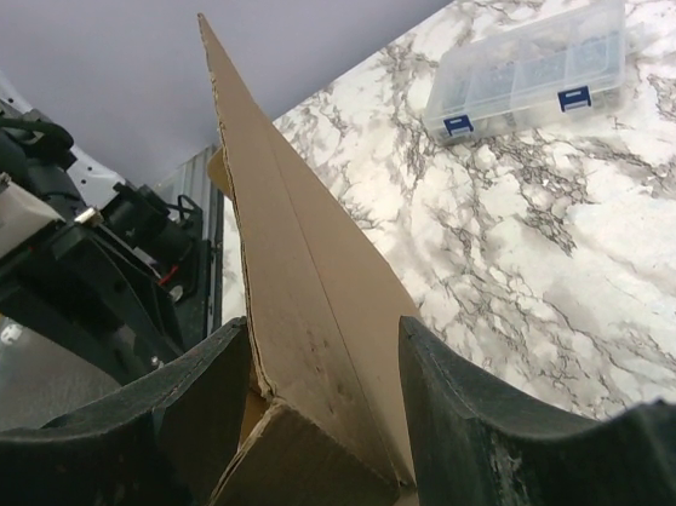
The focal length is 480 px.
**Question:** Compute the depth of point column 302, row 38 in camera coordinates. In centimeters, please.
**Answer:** 82.9cm

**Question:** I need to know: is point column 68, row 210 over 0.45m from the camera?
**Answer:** Nope

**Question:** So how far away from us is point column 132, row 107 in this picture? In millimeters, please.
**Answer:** 865mm

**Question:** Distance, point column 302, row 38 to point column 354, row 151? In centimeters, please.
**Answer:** 29.9cm

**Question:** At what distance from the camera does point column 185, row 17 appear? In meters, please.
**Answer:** 0.781m

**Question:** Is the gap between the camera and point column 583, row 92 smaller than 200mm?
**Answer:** Nope

